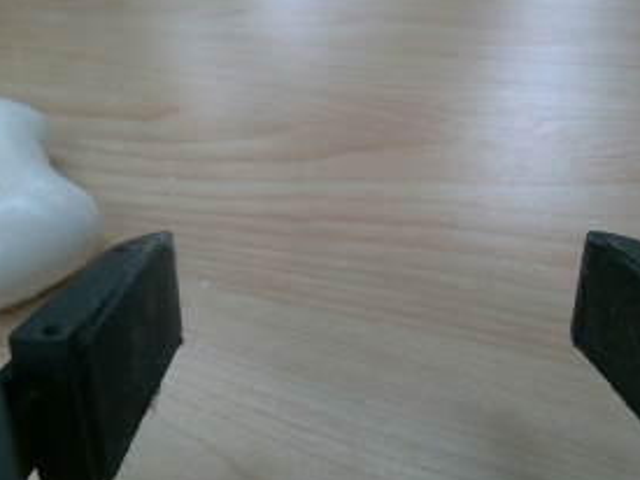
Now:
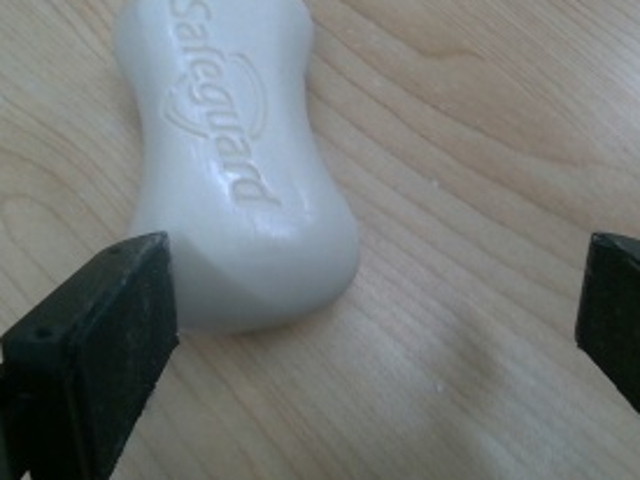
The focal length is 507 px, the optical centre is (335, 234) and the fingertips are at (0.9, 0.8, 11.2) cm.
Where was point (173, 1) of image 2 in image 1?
out of view
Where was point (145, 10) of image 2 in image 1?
out of view
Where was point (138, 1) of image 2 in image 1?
out of view
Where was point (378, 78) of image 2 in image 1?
[116, 142]
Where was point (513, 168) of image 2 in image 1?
[226, 150]
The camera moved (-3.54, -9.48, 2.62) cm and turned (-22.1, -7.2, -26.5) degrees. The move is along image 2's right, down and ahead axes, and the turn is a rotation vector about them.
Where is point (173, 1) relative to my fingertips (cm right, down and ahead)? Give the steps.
In image 1: out of view, so can't triangulate
Estimated depth ≈ 11.8 cm
Right of the camera = (x − centre x) × depth / focal length = (173 − 335) × 11.8 / 507 = -3.8 cm
Down from the camera = (y − centre y) × depth / focal length = (1 − 234) × 11.8 / 507 = -5.4 cm
From the fingertips = (right, down, depth) − fingertips = (-3.8, -5.4, 11.8) − (0.9, 0.8, 11.2) = (-4.7, -6.2, 0.6) cm
Would the fingertips close on that exact spot? no
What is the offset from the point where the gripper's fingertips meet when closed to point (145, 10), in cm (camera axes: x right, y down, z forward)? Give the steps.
In image 1: out of view, so can't triangulate
Estimated depth ≈ 11.7 cm
Right of the camera = (x − centre x) × depth / focal length = (145 − 335) × 11.7 / 507 = -4.4 cm
Down from the camera = (y − centre y) × depth / focal length = (10 − 234) × 11.7 / 507 = -5.2 cm
From the fingertips = (right, down, depth) − fingertips = (-4.4, -5.2, 11.7) − (0.9, 0.8, 11.2) = (-5.3, -6.0, 0.5) cm
Would the fingertips close on that exact spot? no
